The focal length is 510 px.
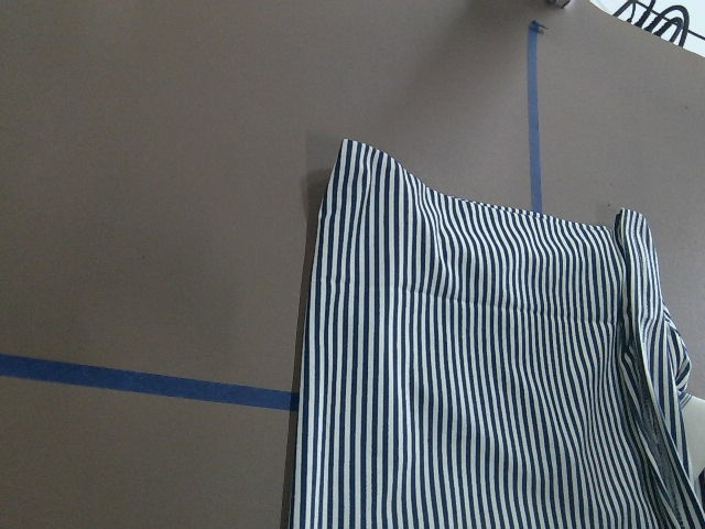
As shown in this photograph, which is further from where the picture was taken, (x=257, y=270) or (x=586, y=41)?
(x=586, y=41)

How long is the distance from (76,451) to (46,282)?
0.08 m

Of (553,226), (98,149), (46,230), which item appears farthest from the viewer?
(553,226)

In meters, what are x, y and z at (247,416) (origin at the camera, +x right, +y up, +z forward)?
(-0.056, -0.079, 0.272)

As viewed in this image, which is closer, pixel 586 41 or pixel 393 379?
pixel 393 379

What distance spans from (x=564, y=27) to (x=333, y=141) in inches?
10.89

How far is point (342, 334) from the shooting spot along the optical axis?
30.0cm

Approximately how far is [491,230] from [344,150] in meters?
0.12

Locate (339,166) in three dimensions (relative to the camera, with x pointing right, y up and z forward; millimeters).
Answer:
(-8, 63, 321)

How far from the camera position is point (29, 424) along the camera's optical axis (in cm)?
23.7

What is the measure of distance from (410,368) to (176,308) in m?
0.14

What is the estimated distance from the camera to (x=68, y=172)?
0.28 metres

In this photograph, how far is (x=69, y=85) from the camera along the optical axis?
0.953 ft

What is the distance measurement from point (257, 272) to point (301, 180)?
0.07 meters

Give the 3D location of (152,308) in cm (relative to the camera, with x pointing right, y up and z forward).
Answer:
(-10.6, -2.1, 27.1)

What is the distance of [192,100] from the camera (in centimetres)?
31.4

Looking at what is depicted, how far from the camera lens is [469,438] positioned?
0.31 m

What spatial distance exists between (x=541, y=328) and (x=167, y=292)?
245 millimetres

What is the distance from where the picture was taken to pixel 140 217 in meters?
0.28

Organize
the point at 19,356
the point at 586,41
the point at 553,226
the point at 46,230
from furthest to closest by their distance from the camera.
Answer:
1. the point at 586,41
2. the point at 553,226
3. the point at 46,230
4. the point at 19,356

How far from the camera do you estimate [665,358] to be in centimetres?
37.0

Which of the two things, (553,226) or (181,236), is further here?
(553,226)

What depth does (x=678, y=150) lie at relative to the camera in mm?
476
